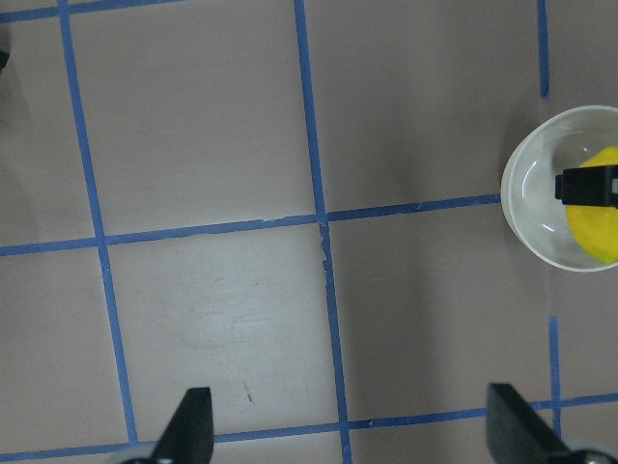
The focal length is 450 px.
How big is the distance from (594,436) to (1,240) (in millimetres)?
698

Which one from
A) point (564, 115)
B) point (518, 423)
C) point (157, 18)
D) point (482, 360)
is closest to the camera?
point (518, 423)

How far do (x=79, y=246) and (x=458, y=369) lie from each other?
437 mm

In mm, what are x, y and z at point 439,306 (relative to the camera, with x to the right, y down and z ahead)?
(141, 80, 492)

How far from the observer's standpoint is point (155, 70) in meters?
0.46

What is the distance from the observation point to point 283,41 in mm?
457

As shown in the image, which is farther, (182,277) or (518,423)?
(182,277)

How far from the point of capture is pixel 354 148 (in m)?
0.47

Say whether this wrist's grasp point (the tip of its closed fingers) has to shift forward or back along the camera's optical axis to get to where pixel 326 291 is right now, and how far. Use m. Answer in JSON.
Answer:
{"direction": "forward", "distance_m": 0.329}

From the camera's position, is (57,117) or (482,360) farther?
(482,360)

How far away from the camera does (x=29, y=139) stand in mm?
469

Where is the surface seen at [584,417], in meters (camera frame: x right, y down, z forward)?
(0.311, 0.209, 0.508)

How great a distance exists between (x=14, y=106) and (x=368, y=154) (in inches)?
14.65

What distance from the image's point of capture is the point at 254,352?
499 mm

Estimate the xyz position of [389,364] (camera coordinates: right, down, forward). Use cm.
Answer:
(8.7, 14.6, 50.0)

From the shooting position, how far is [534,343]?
497 mm

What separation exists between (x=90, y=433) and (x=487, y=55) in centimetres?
59.9

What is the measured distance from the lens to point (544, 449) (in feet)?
0.36

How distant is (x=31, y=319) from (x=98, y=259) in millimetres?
103

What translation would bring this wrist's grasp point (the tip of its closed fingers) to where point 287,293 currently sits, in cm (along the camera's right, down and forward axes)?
(-3.9, 0.8, 33.0)

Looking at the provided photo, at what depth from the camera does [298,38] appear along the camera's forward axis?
0.46m

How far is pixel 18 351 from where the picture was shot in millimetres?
499

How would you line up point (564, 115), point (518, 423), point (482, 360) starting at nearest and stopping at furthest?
point (518, 423) → point (564, 115) → point (482, 360)

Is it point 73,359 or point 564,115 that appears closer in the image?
point 564,115

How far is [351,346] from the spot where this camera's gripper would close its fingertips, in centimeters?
34.5

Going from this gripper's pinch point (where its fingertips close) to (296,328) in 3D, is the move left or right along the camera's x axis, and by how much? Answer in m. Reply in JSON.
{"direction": "left", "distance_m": 0.029}

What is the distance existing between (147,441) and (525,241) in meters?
0.46
